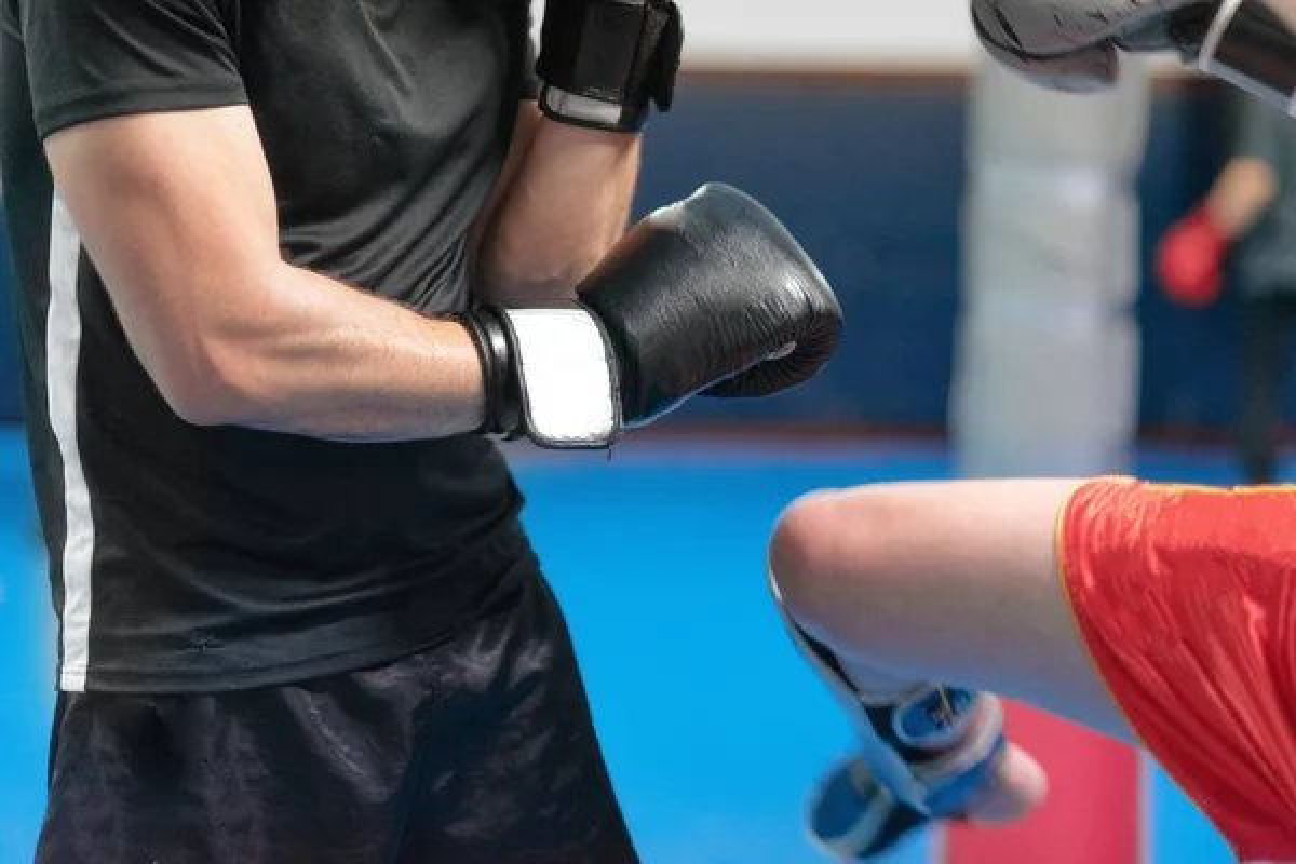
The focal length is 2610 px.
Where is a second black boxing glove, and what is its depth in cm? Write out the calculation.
Position in the image: (659, 327)
Endpoints: (487, 396), (815, 266)
Span in pixels = sqrt((815 - 487)**2 + (396 - 266)**2) = 353 px
Actual span ~ 28.0 cm
Depth = focal length * actual span / span in pixels = 2610 * 28.0 / 353 = 207.0 cm
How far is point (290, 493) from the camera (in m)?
2.059
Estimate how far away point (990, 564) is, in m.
2.041
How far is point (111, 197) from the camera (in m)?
1.854
